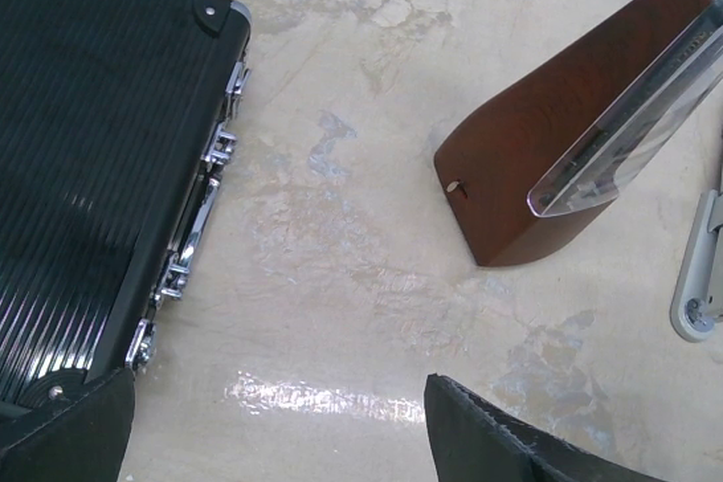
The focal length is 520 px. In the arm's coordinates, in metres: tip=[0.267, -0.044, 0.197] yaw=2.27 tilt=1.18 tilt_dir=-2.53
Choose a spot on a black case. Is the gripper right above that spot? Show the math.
Black case: pixel (53, 110)
Where the gripper would land: (231, 433)
Offset right in the image ≈ -0.112 m
Offset up in the image ≈ 0.168 m
Image right, in the arm's axes = (cos(yaw), sin(yaw)) = (cos(2.27), sin(2.27)) = (-0.644, 0.765)
Image up, in the arm's axes = (-sin(yaw), cos(yaw)) = (-0.765, -0.644)
Move = offset right × image right + offset up × image up = -0.112 × (-0.644, 0.765) + 0.168 × (-0.765, -0.644) = (-0.056, -0.194) m
Goal = tip + move = (0.267, -0.044) + (-0.056, -0.194) = (0.211, -0.238) m
Length of the move = √((-0.056)² + (-0.194)²) = 0.202 m
Lined up (within 0.02 m)? 0.202 ≥ 0.02, so no
